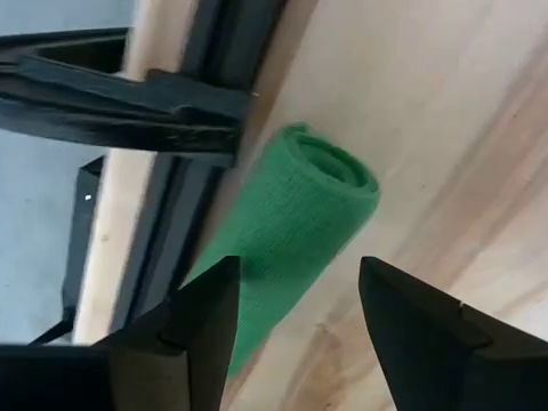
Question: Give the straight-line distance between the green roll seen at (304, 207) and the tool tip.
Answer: 2.1 centimeters

